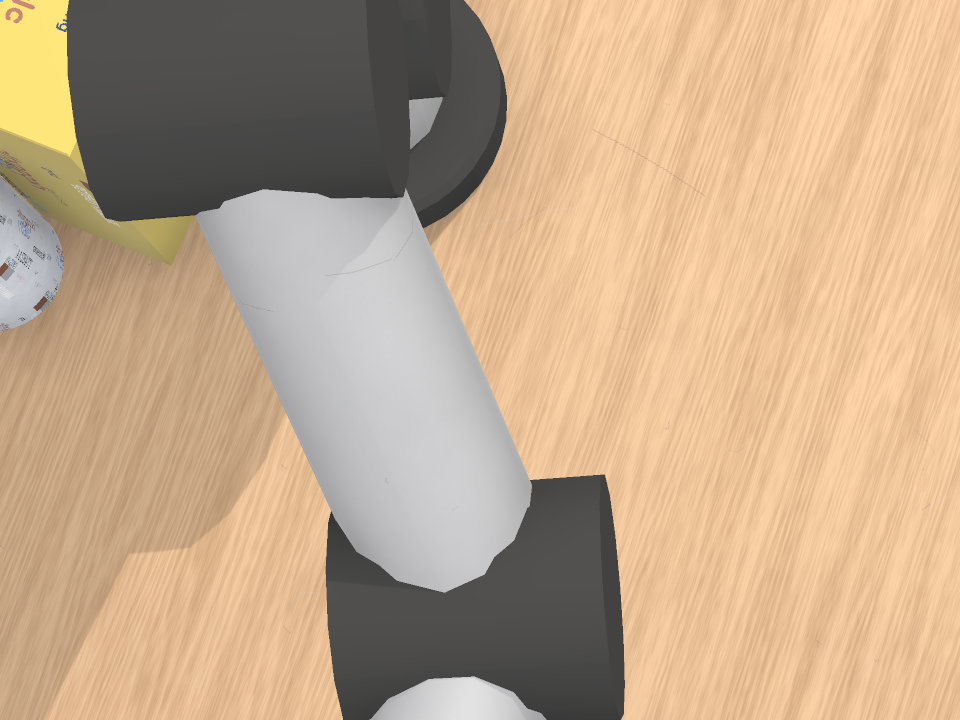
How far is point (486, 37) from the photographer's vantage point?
134.2 centimetres

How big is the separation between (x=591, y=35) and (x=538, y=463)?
0.219 meters

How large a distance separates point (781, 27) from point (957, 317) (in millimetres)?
171

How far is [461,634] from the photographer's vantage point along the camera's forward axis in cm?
108.7

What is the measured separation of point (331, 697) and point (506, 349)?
18.9 cm

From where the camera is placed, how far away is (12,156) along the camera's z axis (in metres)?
1.251

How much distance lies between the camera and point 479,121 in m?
1.331

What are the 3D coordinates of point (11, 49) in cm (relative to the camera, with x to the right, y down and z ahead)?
(-20.6, -13.6, 120.2)

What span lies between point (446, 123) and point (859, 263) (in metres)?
0.212

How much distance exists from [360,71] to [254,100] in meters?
0.040

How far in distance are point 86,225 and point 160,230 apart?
0.046 meters

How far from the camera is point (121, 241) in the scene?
1362mm

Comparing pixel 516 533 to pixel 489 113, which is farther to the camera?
pixel 489 113

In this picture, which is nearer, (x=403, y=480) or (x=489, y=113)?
(x=403, y=480)

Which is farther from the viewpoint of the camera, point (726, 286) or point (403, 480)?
point (726, 286)

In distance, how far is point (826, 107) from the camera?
134.7 cm

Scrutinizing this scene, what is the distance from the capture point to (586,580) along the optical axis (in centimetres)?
108.2

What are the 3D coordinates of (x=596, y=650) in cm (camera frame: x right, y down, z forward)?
(4.6, 11.5, 108.3)

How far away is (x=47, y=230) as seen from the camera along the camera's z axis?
1355 mm

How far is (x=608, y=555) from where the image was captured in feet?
3.692

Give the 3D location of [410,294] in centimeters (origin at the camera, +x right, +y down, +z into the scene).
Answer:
(-2.7, -2.5, 105.0)
